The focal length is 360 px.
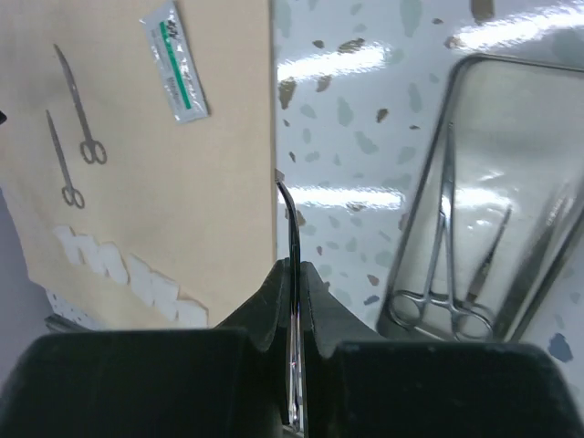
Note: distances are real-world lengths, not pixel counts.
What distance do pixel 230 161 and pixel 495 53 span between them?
21.5cm

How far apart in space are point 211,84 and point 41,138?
0.354 m

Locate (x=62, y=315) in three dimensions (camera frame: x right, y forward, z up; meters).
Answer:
(-0.501, 0.750, -0.191)

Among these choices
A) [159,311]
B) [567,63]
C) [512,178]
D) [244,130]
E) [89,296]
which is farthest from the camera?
[89,296]

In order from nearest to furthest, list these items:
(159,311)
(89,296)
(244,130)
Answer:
(244,130), (159,311), (89,296)

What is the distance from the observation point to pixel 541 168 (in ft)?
0.655

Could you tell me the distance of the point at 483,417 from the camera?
0.029 m

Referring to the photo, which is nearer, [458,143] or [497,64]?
[497,64]

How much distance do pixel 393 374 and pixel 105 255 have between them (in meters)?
0.571

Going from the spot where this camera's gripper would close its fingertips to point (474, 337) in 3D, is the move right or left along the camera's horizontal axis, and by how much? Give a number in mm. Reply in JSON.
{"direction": "right", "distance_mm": 18}

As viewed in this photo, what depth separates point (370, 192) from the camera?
10.34 inches

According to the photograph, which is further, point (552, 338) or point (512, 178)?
point (552, 338)

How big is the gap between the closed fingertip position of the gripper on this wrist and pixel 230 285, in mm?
255

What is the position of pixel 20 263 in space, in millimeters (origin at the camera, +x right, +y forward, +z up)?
(-587, 746, -81)

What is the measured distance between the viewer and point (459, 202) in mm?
231

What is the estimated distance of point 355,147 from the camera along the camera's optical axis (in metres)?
0.256

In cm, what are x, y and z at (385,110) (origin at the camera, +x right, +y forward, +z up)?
(5.7, 23.5, 7.5)

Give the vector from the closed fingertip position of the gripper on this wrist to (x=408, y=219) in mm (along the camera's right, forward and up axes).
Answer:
(79, 106, 22)

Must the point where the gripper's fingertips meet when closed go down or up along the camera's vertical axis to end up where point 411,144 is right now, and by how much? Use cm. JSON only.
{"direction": "up", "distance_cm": 7.0}

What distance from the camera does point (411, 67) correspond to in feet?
0.712

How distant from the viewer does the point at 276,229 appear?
1.068 feet

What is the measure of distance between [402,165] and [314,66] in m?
0.093

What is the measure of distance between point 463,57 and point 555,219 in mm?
107

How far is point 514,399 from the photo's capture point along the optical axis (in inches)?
1.18

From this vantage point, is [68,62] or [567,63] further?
[68,62]

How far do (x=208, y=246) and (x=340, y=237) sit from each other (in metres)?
0.161

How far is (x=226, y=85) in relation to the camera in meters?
0.292
